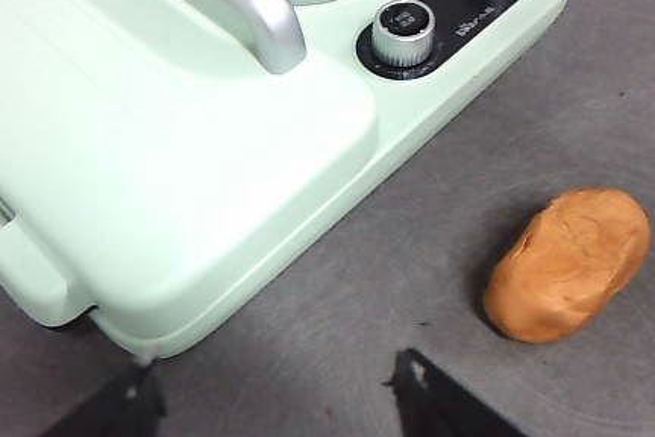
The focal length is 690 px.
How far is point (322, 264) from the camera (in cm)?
38.5
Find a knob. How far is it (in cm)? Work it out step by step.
Position in the image: (404, 29)
Endpoints: (403, 0), (403, 67)
Apparent size = 67 - 0 = 67 px
Real size ≈ 3.6 cm
Distance from the camera = focal length × real size / apparent size = 690 × 3.6 / 67 = 37.1 cm
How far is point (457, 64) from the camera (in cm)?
37.6
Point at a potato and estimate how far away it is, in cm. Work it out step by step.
Position in the image: (581, 246)
Endpoints: (503, 332), (630, 197)
Apparent size = √((630 - 503)² + (332 - 197)²) = 185 px
Real size ≈ 9.0 cm
Distance from the camera = focal length × real size / apparent size = 690 × 9.0 / 185 = 33.6 cm
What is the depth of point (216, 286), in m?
0.31
